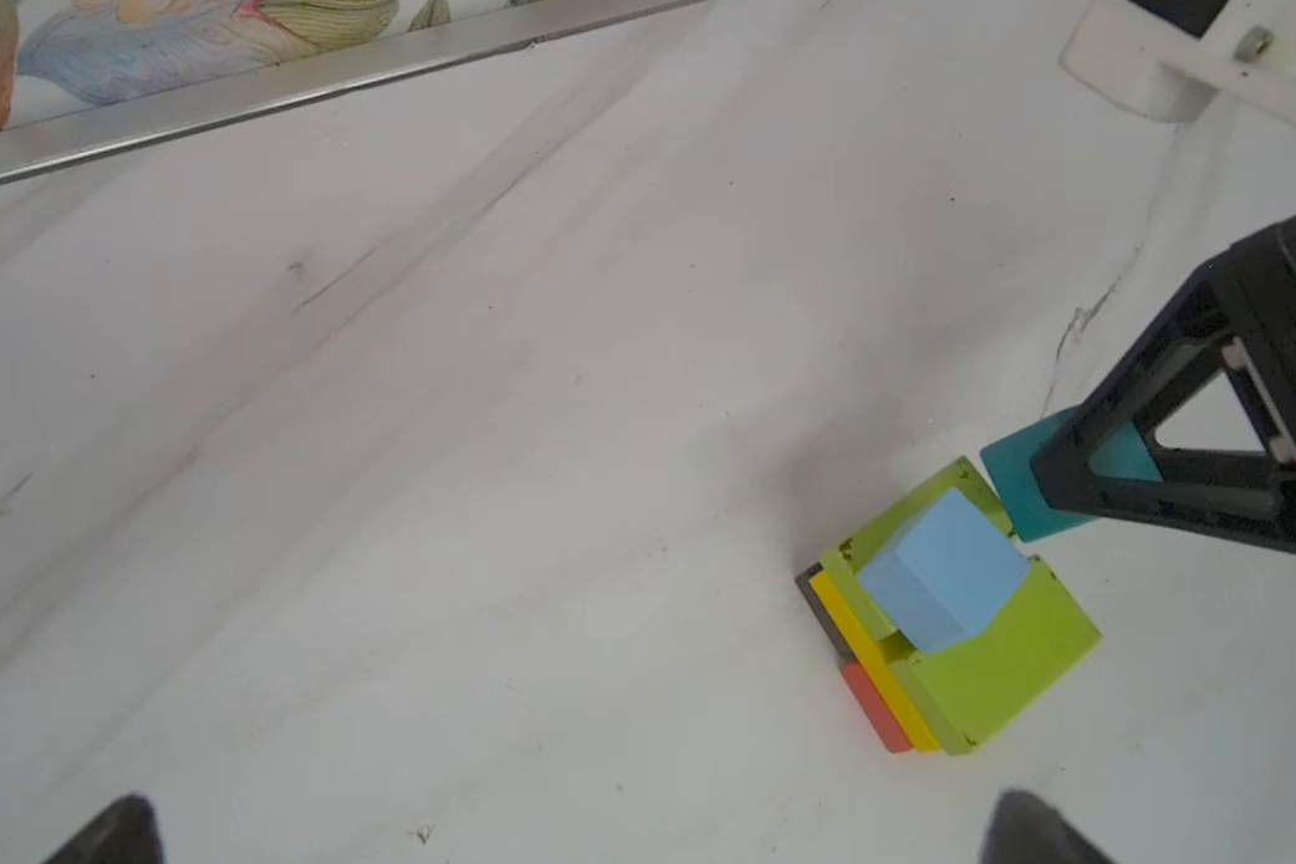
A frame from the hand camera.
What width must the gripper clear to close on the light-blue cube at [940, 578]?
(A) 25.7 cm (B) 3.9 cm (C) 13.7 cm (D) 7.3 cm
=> B
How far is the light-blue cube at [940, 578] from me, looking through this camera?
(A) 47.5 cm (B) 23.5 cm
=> B
